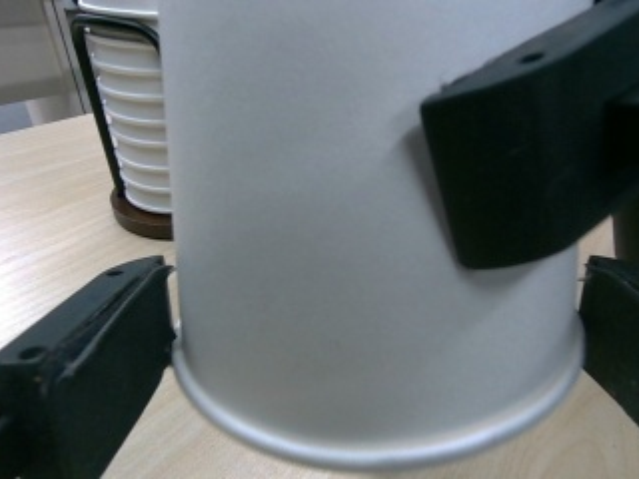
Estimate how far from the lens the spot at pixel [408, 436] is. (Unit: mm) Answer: The depth is 67 mm.
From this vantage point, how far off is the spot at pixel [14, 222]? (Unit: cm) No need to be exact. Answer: About 29 cm from the camera.
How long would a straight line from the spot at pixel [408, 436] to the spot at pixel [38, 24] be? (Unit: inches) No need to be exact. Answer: That's roughly 59 in.
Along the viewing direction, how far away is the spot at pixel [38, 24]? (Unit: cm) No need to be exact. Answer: Its depth is about 120 cm.
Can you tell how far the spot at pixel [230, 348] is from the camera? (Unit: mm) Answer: Estimated at 65 mm.
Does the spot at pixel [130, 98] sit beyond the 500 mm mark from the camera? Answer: No
